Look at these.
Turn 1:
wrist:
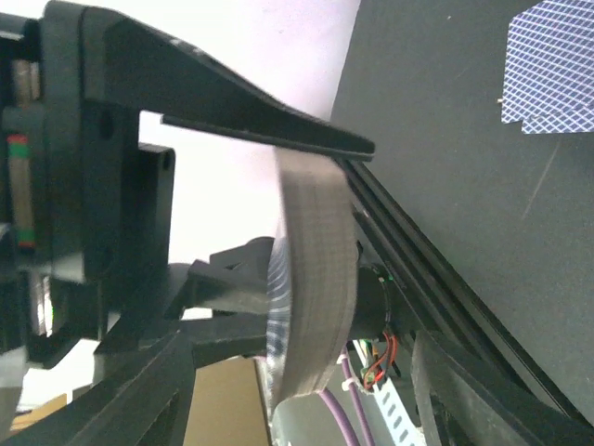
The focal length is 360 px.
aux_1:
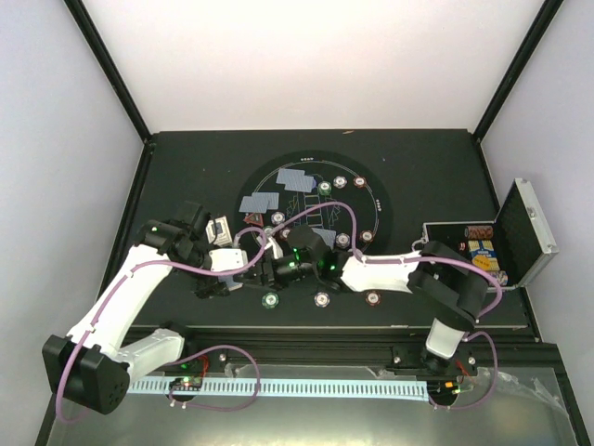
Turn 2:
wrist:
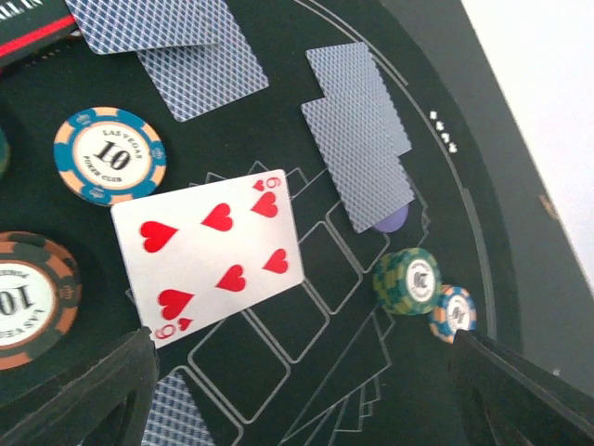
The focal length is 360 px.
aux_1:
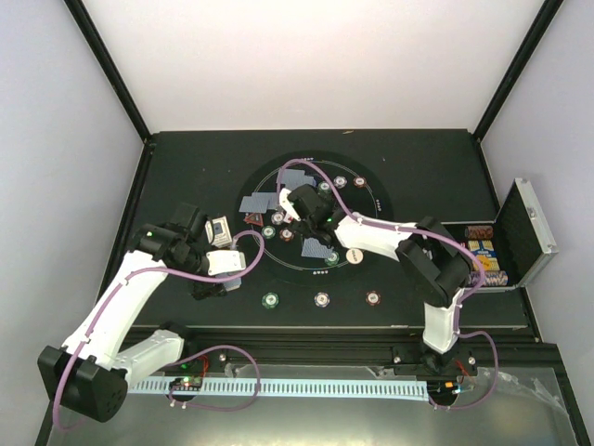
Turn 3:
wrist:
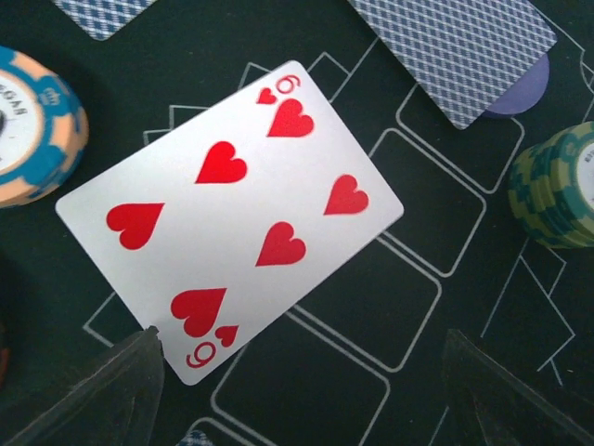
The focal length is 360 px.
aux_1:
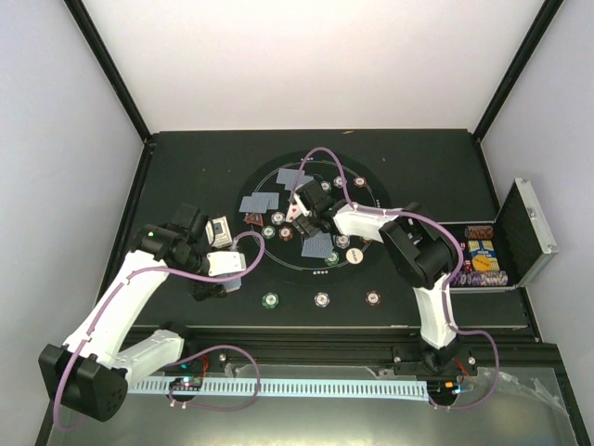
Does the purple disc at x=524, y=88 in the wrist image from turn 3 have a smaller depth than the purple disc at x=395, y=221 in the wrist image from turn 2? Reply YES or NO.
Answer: YES
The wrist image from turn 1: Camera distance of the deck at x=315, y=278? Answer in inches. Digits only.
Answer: 3.2
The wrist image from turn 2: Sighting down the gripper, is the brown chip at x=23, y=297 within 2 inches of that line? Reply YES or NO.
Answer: NO
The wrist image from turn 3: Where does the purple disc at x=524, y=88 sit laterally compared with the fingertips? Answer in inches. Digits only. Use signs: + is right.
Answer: +3.2
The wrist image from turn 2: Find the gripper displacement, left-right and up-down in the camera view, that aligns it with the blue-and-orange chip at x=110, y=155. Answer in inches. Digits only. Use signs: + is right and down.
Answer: [-3.0, -1.3]
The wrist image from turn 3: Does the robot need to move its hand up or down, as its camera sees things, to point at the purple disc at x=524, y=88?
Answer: up
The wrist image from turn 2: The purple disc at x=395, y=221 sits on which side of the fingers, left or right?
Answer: right
